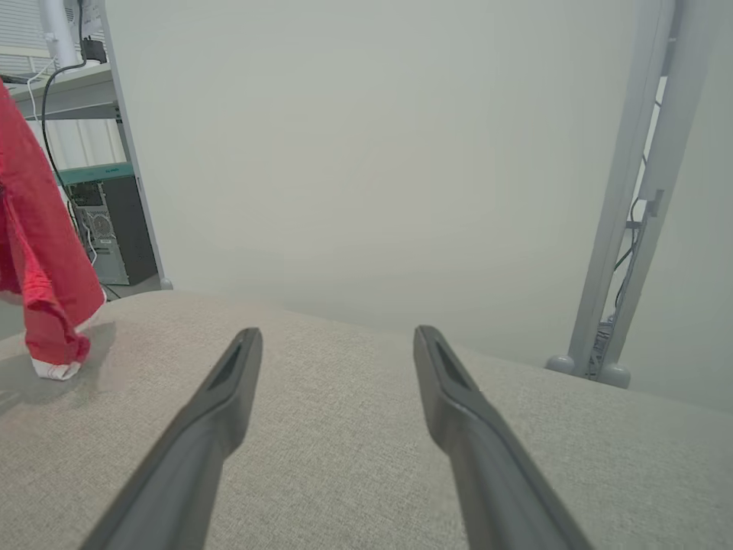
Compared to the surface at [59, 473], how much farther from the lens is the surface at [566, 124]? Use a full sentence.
The depth offset of the surface at [566, 124] relative to the surface at [59, 473] is 31.2 cm.
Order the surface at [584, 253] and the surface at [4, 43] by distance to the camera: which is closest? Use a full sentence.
Depth-wise, of the surface at [584, 253] and the surface at [4, 43], the nearer is the surface at [584, 253].
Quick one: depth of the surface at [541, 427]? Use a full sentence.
The distance between the lens and the surface at [541, 427] is 27.8 cm.
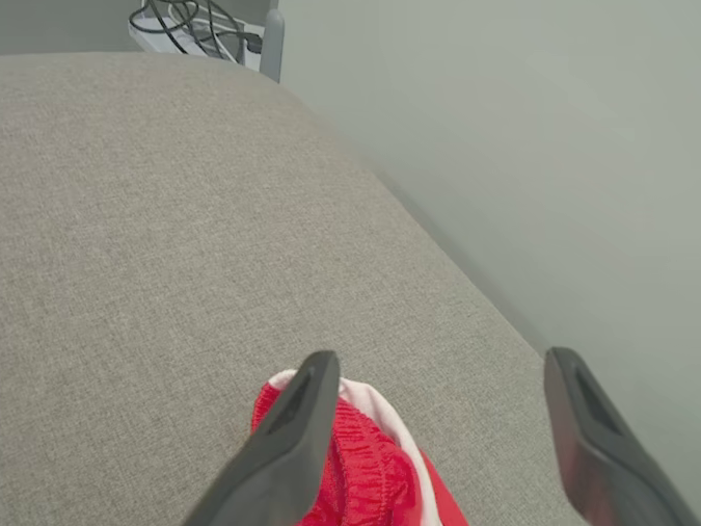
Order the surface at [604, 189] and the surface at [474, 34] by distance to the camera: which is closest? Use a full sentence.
Depth-wise, of the surface at [604, 189] and the surface at [474, 34], the nearer is the surface at [604, 189].
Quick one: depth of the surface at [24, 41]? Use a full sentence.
The distance between the lens and the surface at [24, 41] is 118.4 cm.
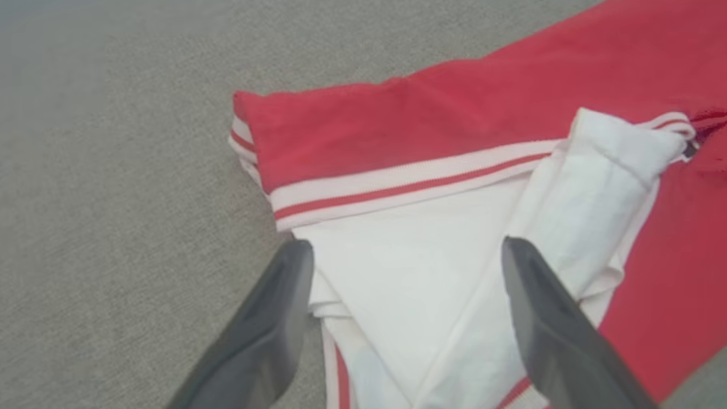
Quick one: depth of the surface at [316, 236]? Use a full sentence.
The distance between the lens and the surface at [316, 236] is 17.6 cm.
